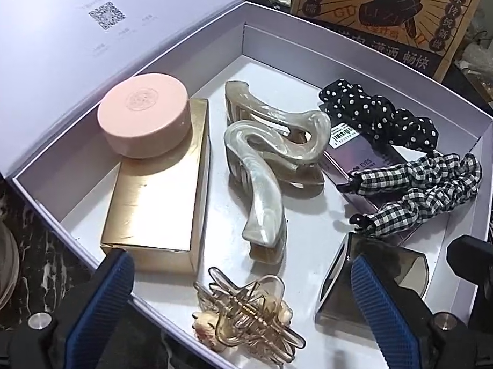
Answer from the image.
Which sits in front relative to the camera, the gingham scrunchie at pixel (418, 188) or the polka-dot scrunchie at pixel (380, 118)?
The gingham scrunchie.

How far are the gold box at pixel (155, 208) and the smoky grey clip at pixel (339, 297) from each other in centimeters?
Approximately 9.9 cm.

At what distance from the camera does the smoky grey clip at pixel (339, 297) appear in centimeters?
Approximately 14.7 cm.

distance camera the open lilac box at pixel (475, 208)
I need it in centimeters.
Approximately 16.2 cm.

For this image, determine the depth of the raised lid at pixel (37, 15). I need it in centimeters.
Approximately 16.4 cm.

